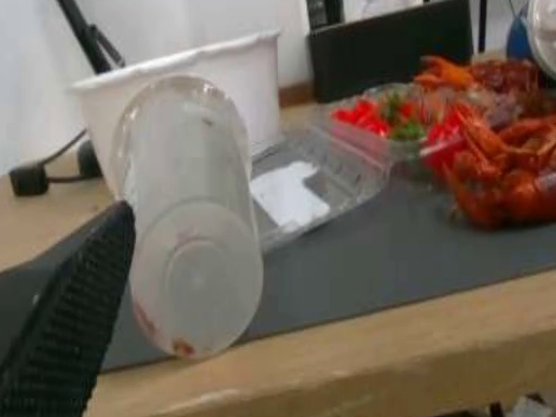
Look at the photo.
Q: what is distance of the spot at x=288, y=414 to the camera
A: approximately 20.3 centimeters
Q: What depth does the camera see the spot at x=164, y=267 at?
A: approximately 21.6 centimeters
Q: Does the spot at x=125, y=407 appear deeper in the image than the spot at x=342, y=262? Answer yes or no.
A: no
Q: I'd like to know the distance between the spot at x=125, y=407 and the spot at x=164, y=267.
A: approximately 4.4 centimeters
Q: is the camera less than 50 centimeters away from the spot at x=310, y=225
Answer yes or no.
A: yes
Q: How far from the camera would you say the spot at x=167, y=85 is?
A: approximately 31.5 centimeters
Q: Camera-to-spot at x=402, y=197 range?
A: approximately 33.6 centimeters
